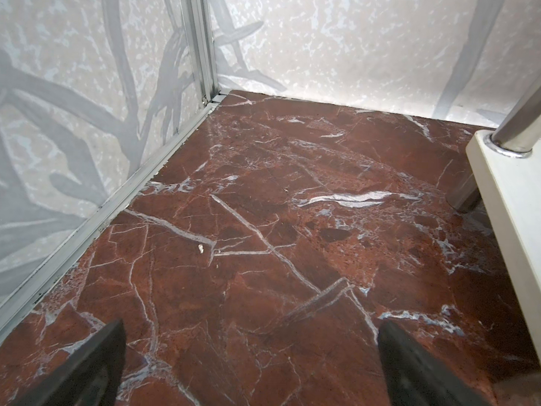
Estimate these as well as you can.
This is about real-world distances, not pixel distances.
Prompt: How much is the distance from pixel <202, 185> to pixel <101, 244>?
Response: 11.0 cm.

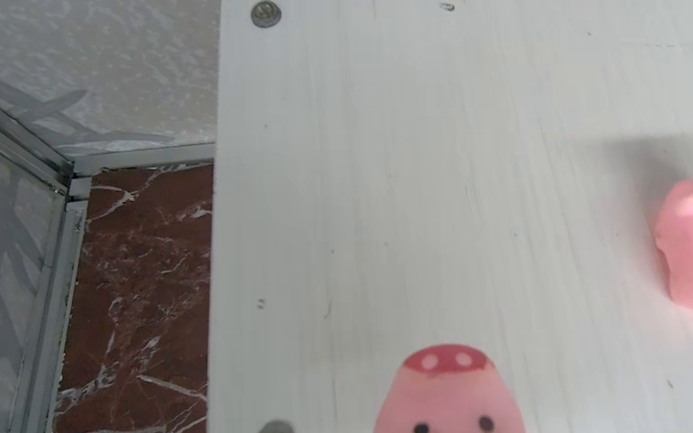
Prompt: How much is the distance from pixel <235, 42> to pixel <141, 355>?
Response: 42.1 cm.

